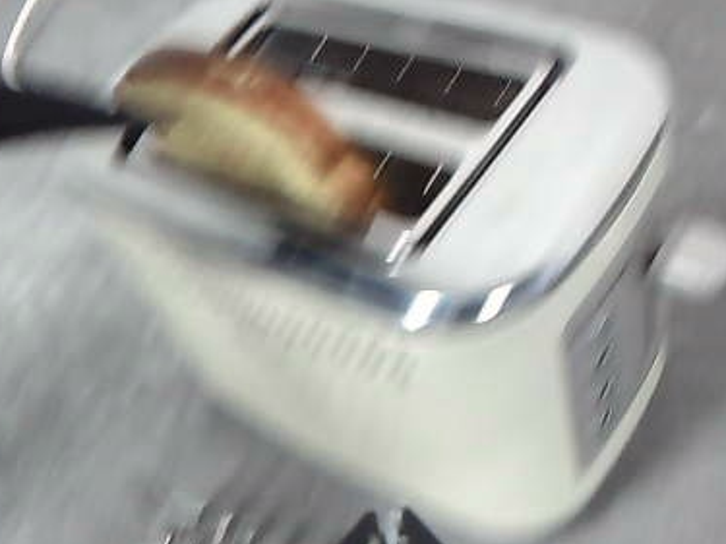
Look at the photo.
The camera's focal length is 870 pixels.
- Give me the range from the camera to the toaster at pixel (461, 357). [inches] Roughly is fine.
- approximately 12 inches
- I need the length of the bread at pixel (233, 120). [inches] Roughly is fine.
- approximately 4 inches
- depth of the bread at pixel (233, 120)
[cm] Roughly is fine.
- approximately 31 centimeters
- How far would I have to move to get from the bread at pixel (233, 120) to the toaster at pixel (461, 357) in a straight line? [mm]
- approximately 118 millimeters
